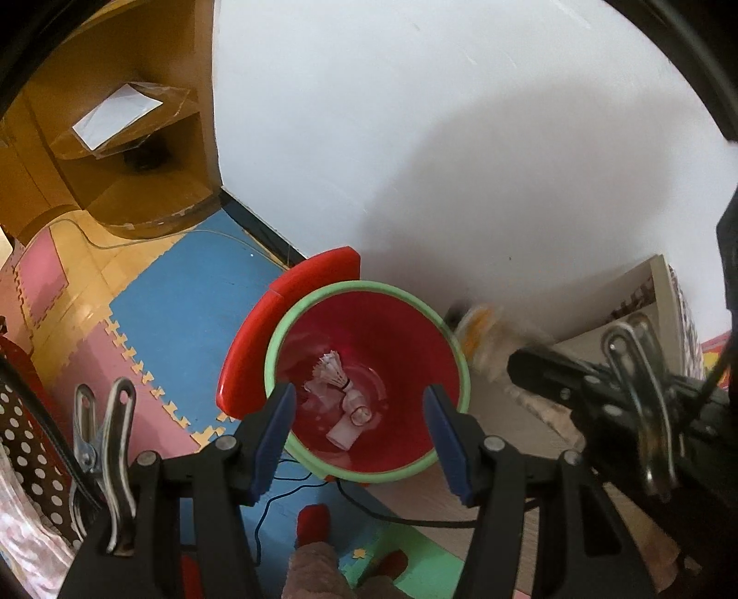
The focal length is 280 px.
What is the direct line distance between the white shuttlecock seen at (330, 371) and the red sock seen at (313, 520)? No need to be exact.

0.47 m

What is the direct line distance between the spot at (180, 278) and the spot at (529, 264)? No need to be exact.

0.91 m

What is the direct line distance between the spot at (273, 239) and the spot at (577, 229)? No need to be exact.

0.76 m

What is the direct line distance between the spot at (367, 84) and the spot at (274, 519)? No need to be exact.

0.99 m

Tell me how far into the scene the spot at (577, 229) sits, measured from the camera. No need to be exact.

0.27 m

